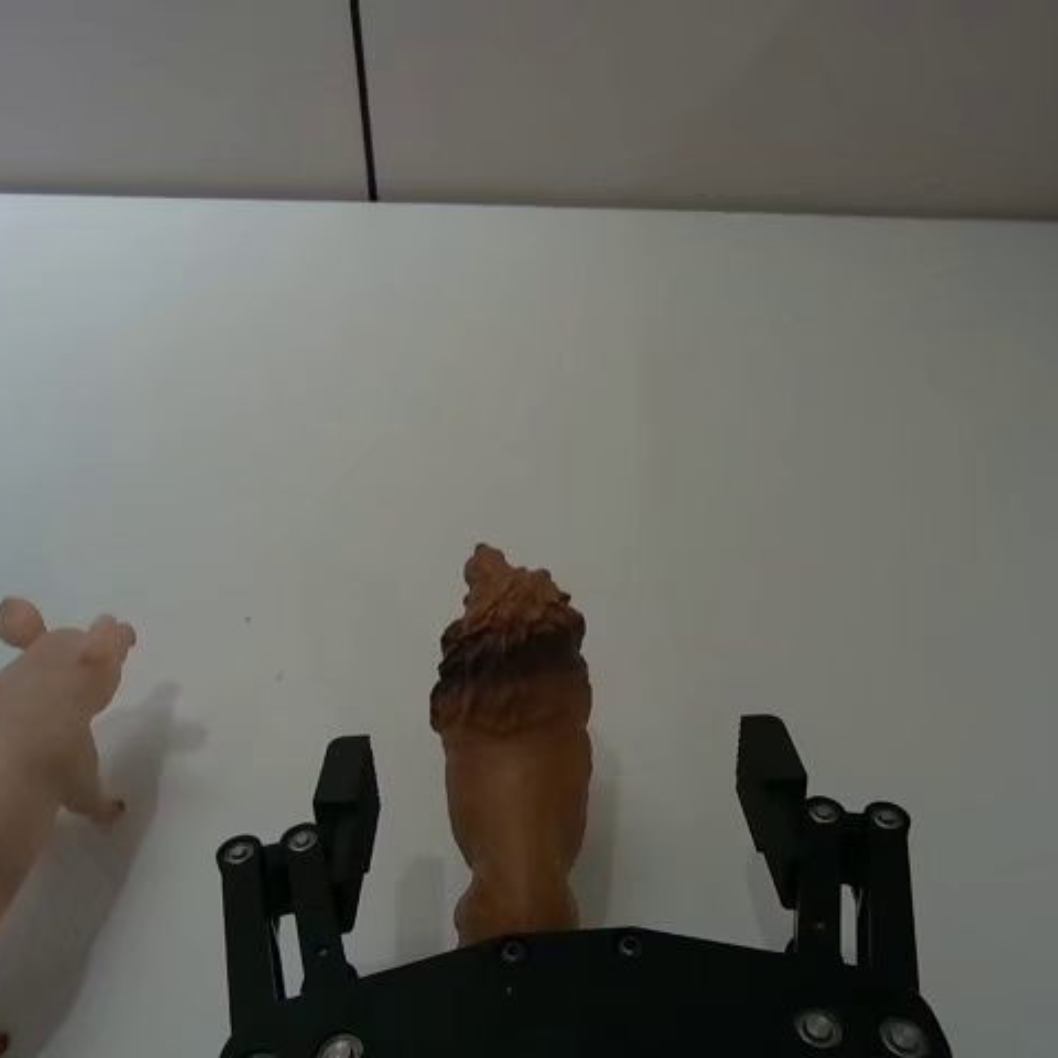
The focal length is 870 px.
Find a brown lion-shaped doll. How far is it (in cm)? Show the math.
Pixel: (514, 728)
Opposite edges: (441, 745), (591, 745)
Span in pixels = 591 - 441 = 150 px
Actual span ~ 2.9 cm
Depth = focal length * actual span / span in pixels = 870 * 2.9 / 150 = 16.8 cm
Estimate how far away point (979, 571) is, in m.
0.270
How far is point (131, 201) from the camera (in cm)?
45.5
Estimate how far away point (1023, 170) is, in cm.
43.5
